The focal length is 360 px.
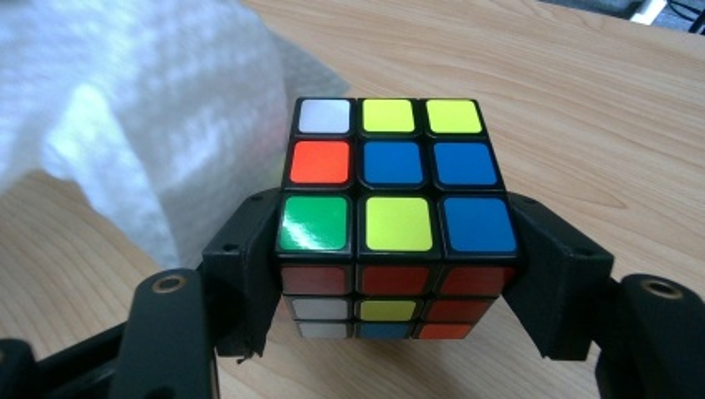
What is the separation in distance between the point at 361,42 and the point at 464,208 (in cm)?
26.0

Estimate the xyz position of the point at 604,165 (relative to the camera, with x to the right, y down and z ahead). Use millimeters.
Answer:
(138, -18, 196)

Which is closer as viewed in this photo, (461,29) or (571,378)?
(571,378)

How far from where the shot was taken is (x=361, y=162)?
0.08 metres

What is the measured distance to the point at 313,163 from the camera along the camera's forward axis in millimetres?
83

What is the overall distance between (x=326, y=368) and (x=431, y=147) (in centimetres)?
10.5

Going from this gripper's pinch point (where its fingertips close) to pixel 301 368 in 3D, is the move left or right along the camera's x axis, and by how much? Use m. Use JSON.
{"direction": "left", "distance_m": 0.029}

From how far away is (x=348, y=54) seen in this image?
0.949 feet

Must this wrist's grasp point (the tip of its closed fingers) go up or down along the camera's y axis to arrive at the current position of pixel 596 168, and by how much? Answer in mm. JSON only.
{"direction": "up", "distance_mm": 23}

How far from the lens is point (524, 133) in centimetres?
21.7

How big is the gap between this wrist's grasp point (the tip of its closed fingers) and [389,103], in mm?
36

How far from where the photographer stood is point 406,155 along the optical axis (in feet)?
0.28

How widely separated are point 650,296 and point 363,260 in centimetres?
4.8

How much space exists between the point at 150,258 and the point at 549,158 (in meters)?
0.22

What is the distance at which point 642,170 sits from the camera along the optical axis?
0.19 metres

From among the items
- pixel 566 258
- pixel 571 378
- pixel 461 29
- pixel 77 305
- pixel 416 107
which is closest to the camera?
pixel 566 258

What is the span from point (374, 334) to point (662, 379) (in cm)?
6.7

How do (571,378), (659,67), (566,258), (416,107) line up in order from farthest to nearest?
1. (659,67)
2. (571,378)
3. (416,107)
4. (566,258)

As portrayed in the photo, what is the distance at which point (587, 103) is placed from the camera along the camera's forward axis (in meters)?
0.23

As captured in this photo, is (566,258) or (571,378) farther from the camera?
(571,378)

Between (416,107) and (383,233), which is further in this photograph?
(416,107)

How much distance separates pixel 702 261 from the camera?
0.521ft

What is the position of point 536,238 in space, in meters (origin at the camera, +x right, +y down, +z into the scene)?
(0.035, 0.008, 0.069)

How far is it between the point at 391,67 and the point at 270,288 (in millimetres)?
235

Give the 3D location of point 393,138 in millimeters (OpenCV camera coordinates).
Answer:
(10, -15, 88)

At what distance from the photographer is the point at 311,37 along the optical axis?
0.31 meters

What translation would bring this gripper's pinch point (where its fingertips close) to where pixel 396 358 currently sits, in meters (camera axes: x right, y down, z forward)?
(0.009, 0.058, 0.034)
